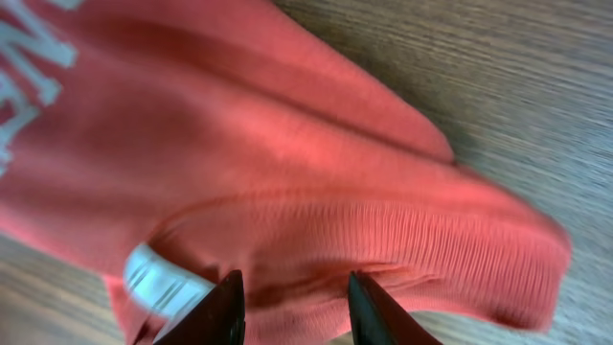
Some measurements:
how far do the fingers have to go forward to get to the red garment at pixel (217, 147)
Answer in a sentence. The red garment is 63 millimetres ahead.
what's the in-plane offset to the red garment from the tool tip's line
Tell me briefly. Roughly 40 millimetres to the left and 22 millimetres up.
